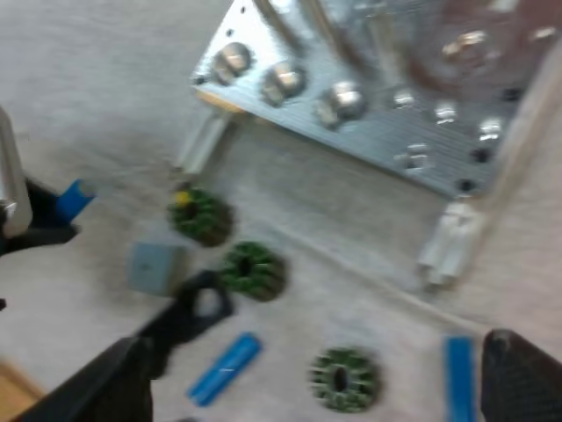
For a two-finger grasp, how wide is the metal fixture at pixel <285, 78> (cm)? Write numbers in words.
Four centimetres
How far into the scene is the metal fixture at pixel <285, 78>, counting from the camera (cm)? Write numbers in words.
Forty-one centimetres
